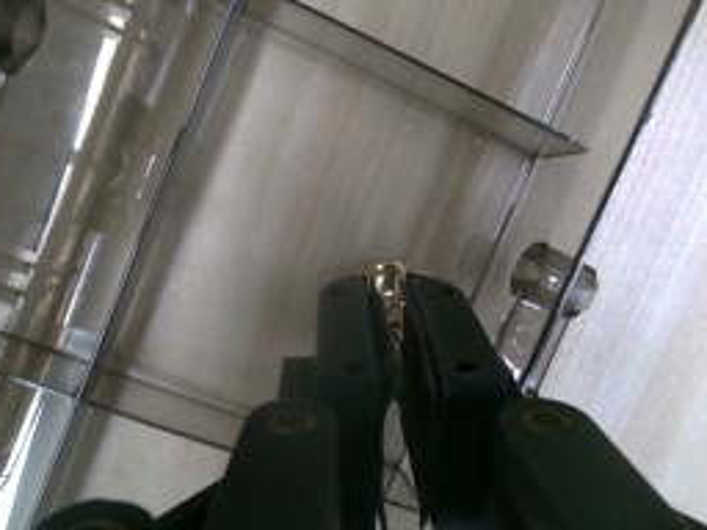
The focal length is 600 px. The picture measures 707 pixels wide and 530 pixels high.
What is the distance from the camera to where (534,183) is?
12.5cm

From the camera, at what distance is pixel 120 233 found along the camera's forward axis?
11.1 cm

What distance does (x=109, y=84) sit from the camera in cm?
10.8

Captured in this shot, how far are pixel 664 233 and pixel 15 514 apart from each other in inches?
5.73

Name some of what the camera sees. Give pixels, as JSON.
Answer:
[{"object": "clear knob", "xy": [550, 274]}]

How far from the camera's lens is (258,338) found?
118 millimetres

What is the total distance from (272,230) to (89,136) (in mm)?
37

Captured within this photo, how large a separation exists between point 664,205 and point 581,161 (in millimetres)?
21

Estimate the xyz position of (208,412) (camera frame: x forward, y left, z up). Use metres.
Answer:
(0.118, 0.029, -0.030)

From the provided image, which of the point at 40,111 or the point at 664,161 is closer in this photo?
the point at 40,111

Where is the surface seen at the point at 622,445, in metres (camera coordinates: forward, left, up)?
(0.134, -0.060, -0.040)

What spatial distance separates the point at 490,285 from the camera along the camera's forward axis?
126 mm

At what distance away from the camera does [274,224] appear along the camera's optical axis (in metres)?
0.12

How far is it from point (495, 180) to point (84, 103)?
0.263ft

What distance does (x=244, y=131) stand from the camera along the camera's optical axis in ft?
0.37

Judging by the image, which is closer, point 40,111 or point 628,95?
point 40,111

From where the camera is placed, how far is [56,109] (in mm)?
107
